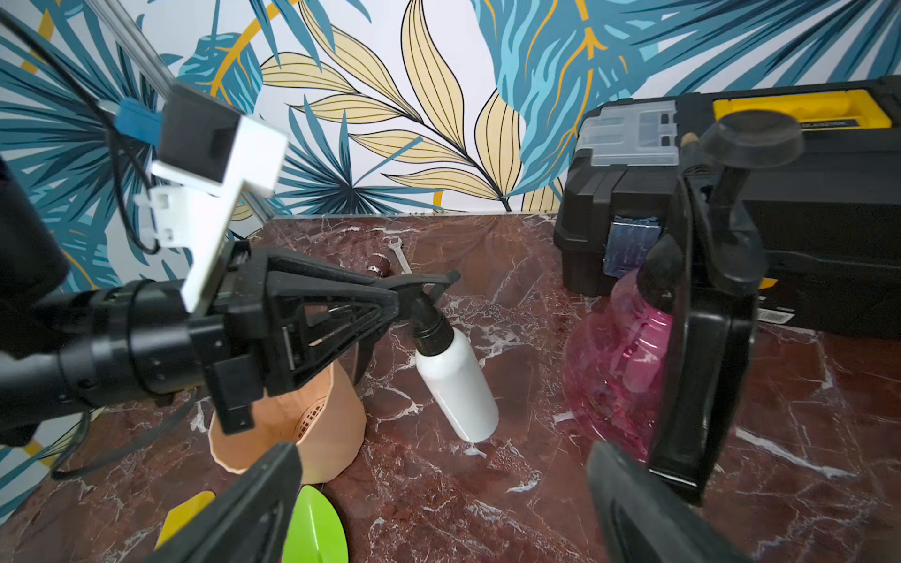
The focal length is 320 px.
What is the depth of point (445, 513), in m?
0.33
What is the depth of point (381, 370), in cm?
46.3
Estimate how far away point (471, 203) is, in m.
0.66
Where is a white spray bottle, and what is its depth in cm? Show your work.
Pixel: (448, 368)
Edge pixels: (425, 383), (474, 354)
Size in the image = √((474 - 425)² + (383 - 354)²) = 57 px
Real size ≈ 4.6 cm
Depth = focal length × real size / size in the image = 320 × 4.6 / 57 = 25.8 cm
